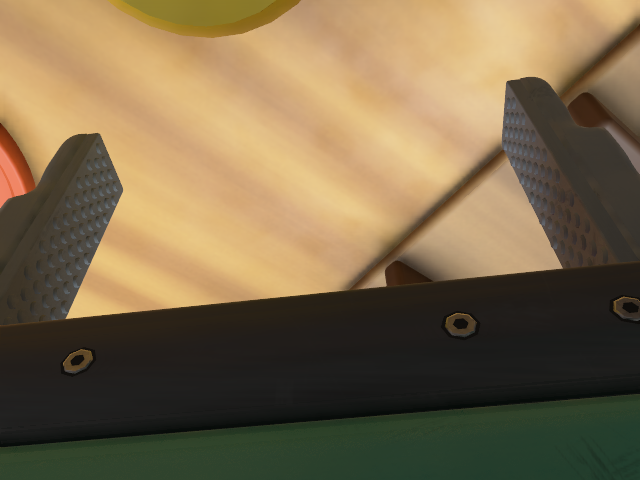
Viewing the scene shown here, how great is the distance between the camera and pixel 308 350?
2.87 inches

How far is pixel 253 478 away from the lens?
0.06 meters

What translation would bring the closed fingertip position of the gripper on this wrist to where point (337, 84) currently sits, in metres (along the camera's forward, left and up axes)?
(0.050, -0.011, 0.029)

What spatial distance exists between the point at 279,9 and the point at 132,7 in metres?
0.03

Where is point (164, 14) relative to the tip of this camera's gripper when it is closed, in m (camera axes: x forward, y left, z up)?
(-0.054, 0.024, 0.014)

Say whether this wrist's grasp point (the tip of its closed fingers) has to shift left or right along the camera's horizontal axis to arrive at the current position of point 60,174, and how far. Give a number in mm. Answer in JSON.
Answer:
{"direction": "left", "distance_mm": 60}

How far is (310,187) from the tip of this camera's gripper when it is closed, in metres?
0.08

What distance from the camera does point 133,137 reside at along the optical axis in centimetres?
22.5

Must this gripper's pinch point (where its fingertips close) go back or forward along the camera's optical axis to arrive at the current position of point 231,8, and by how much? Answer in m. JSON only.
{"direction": "back", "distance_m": 0.055}

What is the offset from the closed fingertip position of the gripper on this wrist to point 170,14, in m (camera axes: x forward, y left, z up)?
(-0.054, 0.023, 0.014)

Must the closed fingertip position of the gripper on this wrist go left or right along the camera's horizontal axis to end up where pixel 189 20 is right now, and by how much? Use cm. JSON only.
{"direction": "left", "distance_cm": 2.0}

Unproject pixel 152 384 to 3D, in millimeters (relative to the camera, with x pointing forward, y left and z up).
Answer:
(72, 21, -18)

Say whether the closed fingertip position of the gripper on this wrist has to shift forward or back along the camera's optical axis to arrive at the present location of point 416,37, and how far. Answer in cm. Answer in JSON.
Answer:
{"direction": "forward", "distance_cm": 4.0}

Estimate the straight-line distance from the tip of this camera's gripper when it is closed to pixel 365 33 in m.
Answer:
0.06

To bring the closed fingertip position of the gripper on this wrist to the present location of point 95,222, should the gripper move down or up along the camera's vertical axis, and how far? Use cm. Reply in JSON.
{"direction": "down", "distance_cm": 2.4}

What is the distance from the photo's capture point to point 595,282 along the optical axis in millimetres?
75

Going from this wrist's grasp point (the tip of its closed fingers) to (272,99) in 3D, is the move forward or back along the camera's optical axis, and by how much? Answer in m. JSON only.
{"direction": "forward", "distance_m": 0.054}

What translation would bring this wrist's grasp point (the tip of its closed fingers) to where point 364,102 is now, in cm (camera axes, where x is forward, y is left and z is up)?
(5.5, -2.2, 2.3)
